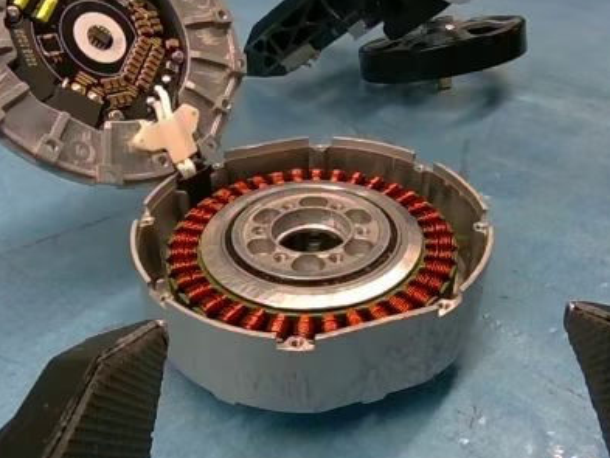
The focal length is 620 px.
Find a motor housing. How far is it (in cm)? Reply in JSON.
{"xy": [312, 270], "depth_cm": 15.5}
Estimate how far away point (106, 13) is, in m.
0.177
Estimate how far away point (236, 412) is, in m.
0.151
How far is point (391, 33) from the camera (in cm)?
27.3
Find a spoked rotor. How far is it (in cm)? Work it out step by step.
Position in the image: (441, 48)
Edge pixels: (358, 53), (526, 45)
Apparent span = sqrt((526 - 358)**2 + (53 - 45)**2) = 168 px
Actual span ~ 7.8 cm
Distance = focal length * actual span / apparent span = 620 * 7.8 / 168 = 28.8 cm
